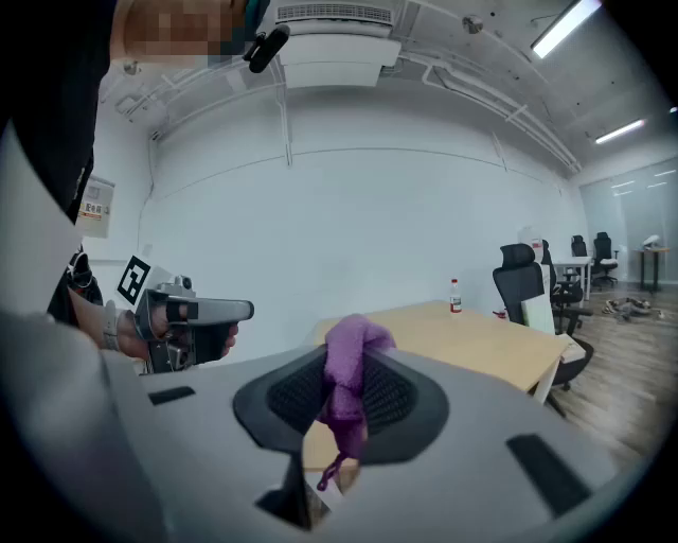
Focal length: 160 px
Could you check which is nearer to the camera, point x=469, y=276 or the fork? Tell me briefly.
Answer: This image doesn't seem to have a fork in it.
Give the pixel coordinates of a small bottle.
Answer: x=455, y=295
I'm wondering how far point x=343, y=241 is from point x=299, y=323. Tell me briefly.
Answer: A straight line from point x=299, y=323 to point x=343, y=241 would be 73.5 cm long.
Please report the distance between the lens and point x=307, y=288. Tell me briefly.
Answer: Measured from the camera, point x=307, y=288 is 119.9 cm away.
